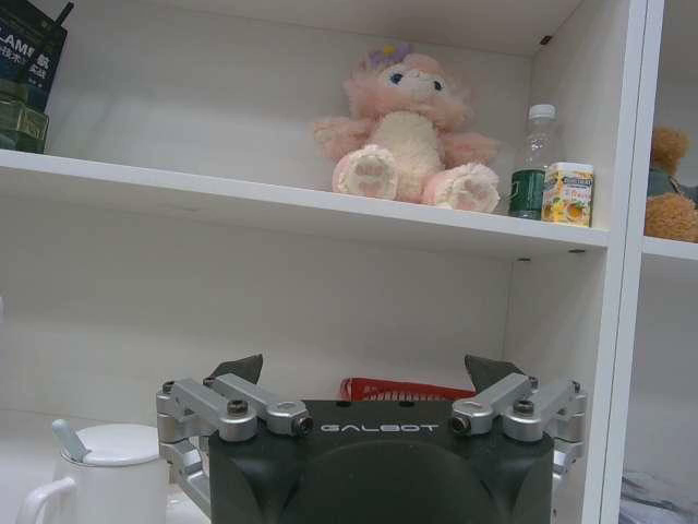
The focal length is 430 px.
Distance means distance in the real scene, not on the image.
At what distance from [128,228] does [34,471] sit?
344 millimetres

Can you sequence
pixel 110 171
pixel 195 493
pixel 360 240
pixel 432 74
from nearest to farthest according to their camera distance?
pixel 195 493 < pixel 110 171 < pixel 432 74 < pixel 360 240

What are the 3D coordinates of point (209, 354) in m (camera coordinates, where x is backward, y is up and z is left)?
(-0.660, -0.137, 0.209)

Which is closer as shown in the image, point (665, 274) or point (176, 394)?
point (176, 394)

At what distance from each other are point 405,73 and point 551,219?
0.899 feet

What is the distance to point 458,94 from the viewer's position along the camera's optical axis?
609mm

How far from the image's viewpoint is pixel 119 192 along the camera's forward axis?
499mm

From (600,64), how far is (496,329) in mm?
388

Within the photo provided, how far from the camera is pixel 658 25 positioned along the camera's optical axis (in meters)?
0.465

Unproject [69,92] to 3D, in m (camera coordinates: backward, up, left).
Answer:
(-0.676, 0.278, 0.441)

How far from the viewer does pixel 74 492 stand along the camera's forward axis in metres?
0.317

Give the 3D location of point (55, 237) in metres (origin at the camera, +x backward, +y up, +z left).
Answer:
(-0.660, 0.044, 0.453)

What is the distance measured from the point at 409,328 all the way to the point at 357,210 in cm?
29.5

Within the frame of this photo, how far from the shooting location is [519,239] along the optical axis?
474 mm

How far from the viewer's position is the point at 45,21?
2.102ft

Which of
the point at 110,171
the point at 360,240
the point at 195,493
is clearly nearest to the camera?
the point at 195,493

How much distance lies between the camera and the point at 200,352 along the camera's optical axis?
0.660 metres

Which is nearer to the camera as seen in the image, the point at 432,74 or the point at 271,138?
the point at 432,74

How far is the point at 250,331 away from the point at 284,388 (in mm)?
102

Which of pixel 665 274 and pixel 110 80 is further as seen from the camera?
pixel 110 80

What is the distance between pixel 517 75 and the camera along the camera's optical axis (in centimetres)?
70.1

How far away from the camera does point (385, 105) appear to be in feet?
1.891

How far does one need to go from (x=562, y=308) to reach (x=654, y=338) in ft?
0.986
